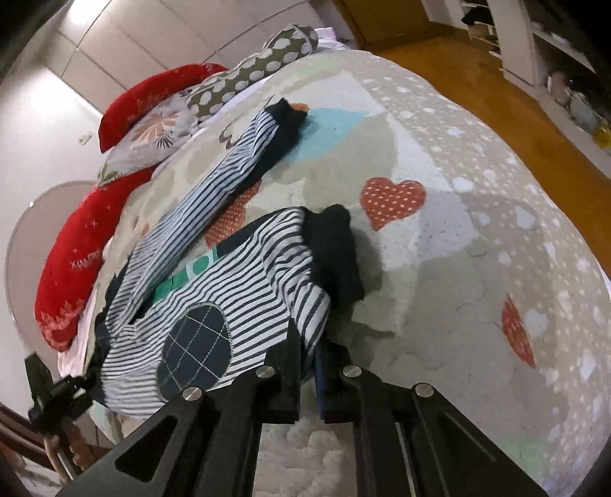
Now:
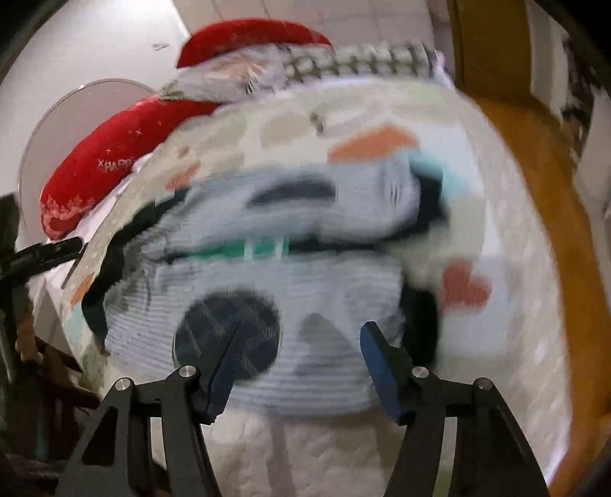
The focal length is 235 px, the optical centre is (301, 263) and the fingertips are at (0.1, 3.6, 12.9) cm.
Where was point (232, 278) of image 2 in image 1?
[184, 301]
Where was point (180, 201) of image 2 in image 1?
[131, 260]
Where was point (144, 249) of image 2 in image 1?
[120, 315]
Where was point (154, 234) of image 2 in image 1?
[122, 298]
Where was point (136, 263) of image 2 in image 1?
[118, 330]
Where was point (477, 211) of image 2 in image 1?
[381, 126]
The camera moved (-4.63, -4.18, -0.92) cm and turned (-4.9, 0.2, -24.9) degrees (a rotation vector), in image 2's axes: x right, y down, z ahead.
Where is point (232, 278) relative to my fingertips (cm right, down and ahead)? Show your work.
Match in image 1: (184, 301)
Lens distortion: too large to triangulate
Depth ≈ 19.8 cm
Right of the camera ≈ -6.0 cm
Down from the camera ≈ 1.3 cm
From the fingertips = (right, down, depth) − fingertips = (-6.0, 1.3, 19.8) − (0.1, 3.6, 12.9) = (-6.1, -2.3, 6.9) cm
Between the fingers? no
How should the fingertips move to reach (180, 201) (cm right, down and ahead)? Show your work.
Match in image 1: (131, 260)
Lens distortion: too large to triangulate
Depth ≈ 28.7 cm
Right of the camera ≈ -16.8 cm
Down from the camera ≈ -8.5 cm
From the fingertips = (right, down, depth) − fingertips = (-16.8, -8.5, 28.7) − (0.1, 3.6, 12.9) = (-16.9, -12.1, 15.8) cm
Between the fingers? no
